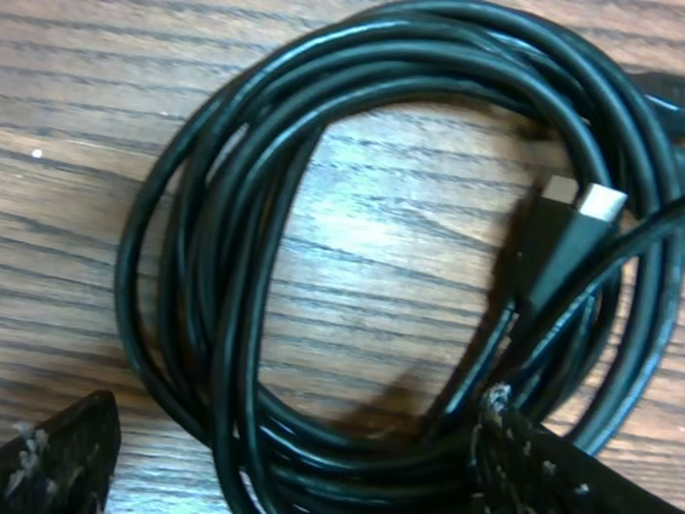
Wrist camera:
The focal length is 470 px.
| distance camera to the spot at pixel (24, 467) | 61 millimetres. |
| distance from camera to the spot at pixel (123, 400) | 103 millimetres. |
| the spot at pixel (552, 494) camera range | 72 millimetres. |
| the spot at pixel (186, 440) distance from viewpoint | 107 millimetres. |
| further back: the spot at pixel (521, 226) or the spot at pixel (160, 94) | The spot at pixel (521, 226). |
| line length the spot at pixel (160, 94) to the spot at pixel (123, 400) | 72 millimetres. |
| camera range to the spot at pixel (317, 263) | 114 millimetres. |
